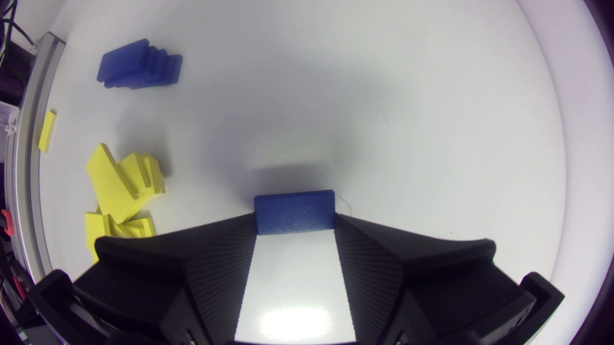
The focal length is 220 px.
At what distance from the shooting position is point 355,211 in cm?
13.1

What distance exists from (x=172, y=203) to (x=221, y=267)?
67 millimetres

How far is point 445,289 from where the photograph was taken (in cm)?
4.4

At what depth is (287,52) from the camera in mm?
135

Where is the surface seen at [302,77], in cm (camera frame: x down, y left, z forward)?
(-5.4, -0.3, 13.4)

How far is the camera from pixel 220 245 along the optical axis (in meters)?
0.078

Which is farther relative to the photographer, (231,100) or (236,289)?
(231,100)

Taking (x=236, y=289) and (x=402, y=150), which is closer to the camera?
(x=236, y=289)

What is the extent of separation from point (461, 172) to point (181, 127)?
20.9 cm

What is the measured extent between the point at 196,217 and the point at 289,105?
0.090m

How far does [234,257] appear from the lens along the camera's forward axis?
0.094 meters

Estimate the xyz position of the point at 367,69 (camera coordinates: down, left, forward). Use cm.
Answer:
(-6.5, -4.8, 13.9)

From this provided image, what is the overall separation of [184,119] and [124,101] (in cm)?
6.1

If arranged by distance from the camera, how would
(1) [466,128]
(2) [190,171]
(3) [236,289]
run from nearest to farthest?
(3) [236,289] → (2) [190,171] → (1) [466,128]

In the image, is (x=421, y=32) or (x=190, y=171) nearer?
(x=190, y=171)

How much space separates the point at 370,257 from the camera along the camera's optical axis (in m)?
0.077

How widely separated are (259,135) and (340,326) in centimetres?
14.6

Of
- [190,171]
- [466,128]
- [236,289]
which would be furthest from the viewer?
[466,128]

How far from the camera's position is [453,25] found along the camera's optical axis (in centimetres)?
15.6

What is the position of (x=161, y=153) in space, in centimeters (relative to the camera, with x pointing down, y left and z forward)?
(-0.6, 8.8, 12.2)

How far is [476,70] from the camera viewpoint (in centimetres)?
15.3

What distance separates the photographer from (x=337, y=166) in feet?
0.434

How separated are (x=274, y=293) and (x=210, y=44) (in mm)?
174
